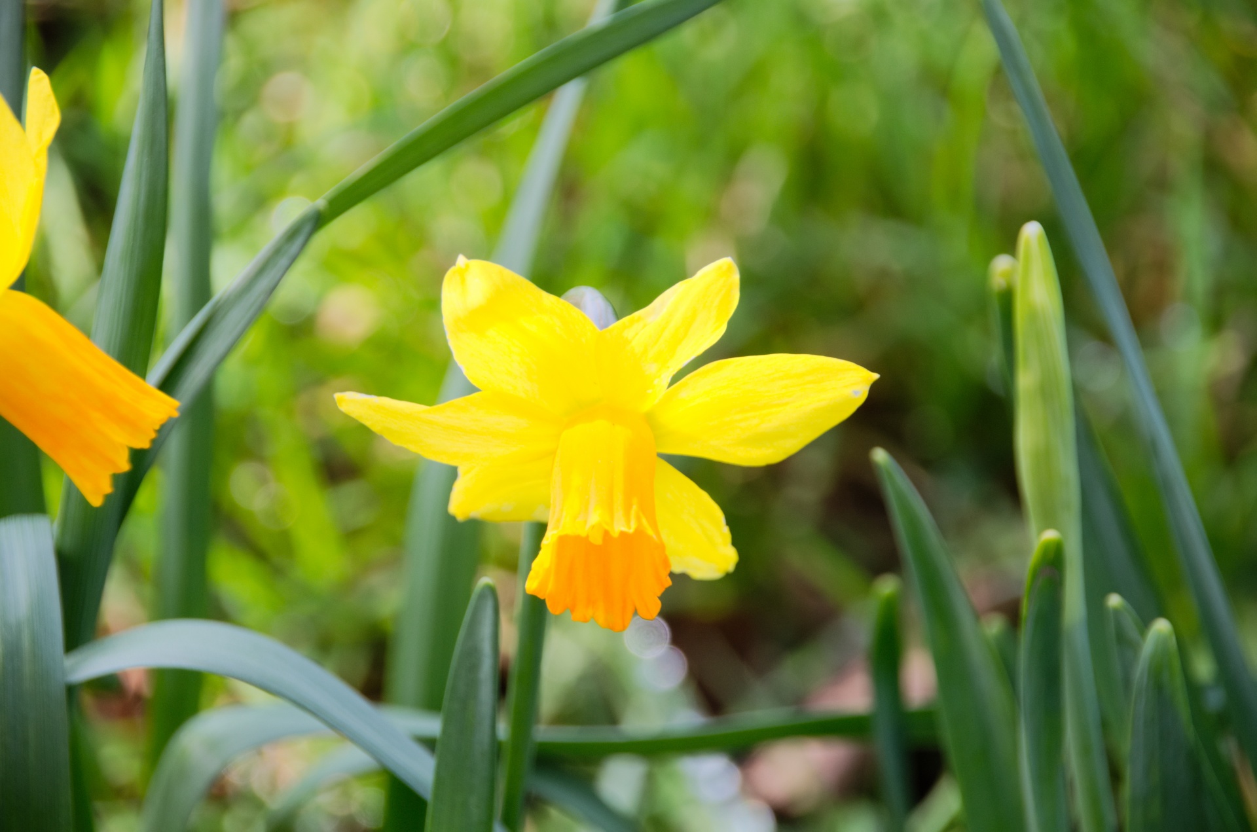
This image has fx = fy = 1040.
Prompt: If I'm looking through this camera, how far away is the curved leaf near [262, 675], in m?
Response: 0.129 m

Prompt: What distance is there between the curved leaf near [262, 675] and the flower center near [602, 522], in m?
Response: 0.048 m

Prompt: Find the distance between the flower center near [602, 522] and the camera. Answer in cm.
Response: 12.0 cm

